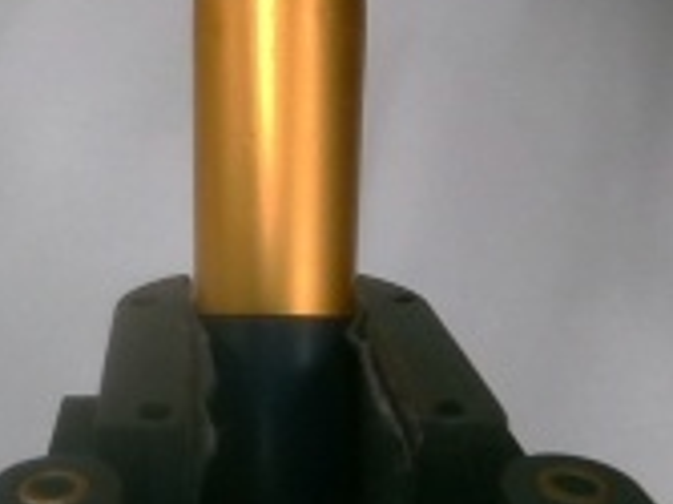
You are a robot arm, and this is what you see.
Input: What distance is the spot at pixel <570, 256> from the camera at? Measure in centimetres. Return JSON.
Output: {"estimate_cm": 22.3}
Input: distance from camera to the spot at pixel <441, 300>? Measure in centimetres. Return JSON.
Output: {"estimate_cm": 20.4}
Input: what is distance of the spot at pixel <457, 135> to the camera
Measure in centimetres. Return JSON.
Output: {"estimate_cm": 23.1}
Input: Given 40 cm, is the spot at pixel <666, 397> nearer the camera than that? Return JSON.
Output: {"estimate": true}
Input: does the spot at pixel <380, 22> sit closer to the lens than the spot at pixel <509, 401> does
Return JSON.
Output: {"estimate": false}
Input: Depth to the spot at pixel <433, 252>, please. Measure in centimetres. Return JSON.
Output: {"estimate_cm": 21.0}
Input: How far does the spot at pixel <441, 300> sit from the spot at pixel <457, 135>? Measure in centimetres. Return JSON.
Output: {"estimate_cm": 4.9}
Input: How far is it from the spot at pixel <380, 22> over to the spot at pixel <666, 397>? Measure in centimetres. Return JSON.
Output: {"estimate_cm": 11.7}
